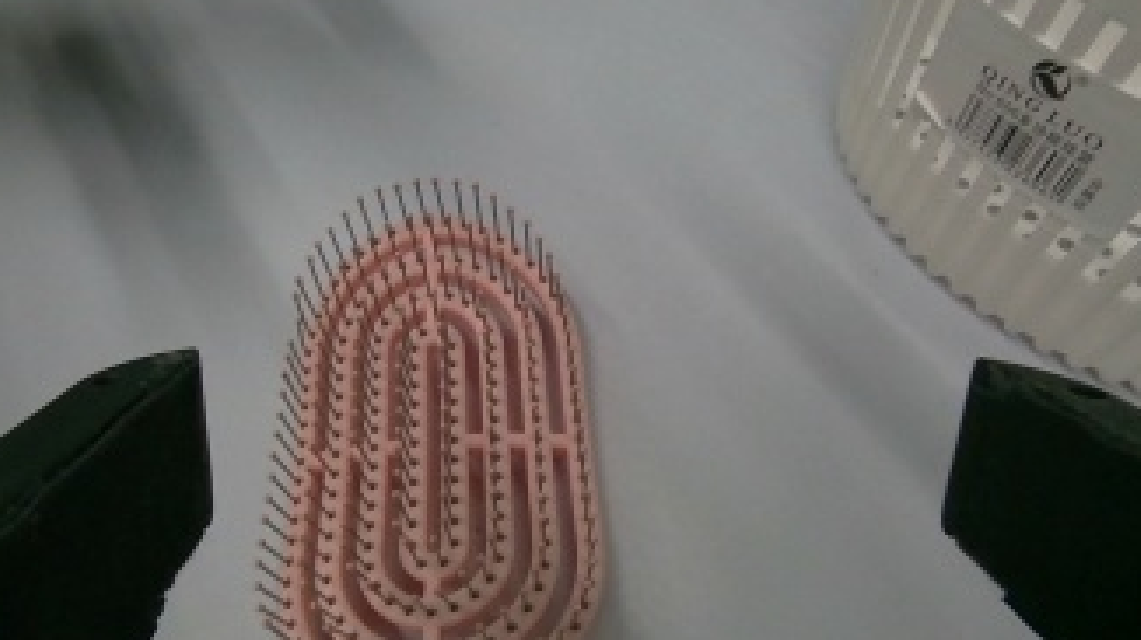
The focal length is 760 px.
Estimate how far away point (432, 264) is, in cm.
19.8
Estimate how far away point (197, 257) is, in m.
0.227
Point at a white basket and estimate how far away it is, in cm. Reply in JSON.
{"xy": [1037, 117], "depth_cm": 14.5}
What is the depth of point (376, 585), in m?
0.157
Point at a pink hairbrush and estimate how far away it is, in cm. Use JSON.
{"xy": [432, 564], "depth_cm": 15.8}
